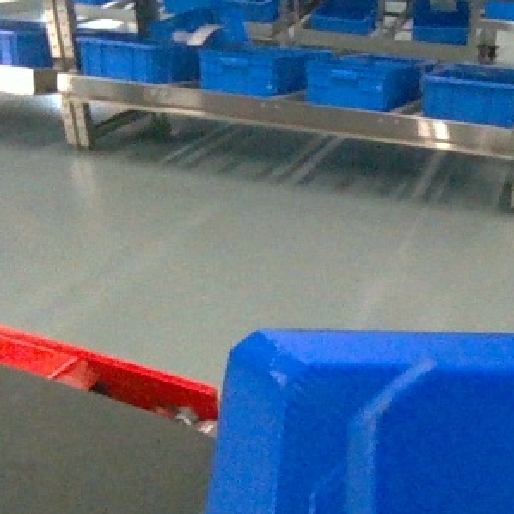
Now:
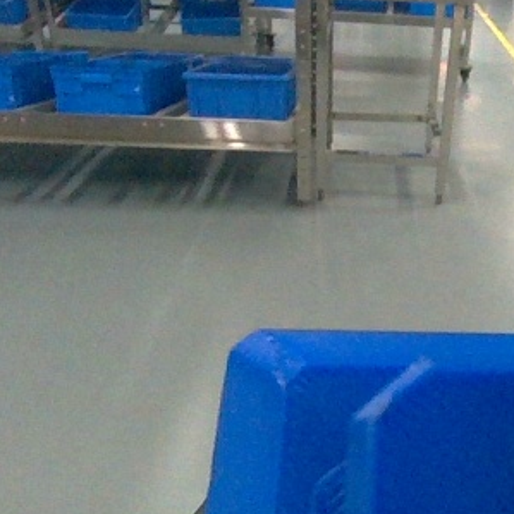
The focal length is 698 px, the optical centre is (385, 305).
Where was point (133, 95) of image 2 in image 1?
[374, 92]
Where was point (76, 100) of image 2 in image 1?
[324, 93]
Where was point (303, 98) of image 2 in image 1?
out of view
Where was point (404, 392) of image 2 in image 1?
on the gripper
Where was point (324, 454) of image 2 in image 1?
on the gripper
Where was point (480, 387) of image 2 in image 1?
on the gripper
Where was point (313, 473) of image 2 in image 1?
on the gripper
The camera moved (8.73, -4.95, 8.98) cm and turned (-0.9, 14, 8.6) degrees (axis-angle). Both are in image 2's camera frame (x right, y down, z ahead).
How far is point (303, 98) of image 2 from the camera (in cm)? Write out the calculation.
Same point in image 1: out of view, so can't triangulate
Estimated depth ≈ 251.0 cm
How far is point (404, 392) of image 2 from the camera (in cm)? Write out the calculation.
Same point in image 1: it moves with the camera, so can't triangulate
Estimated depth ≈ 5.8 cm
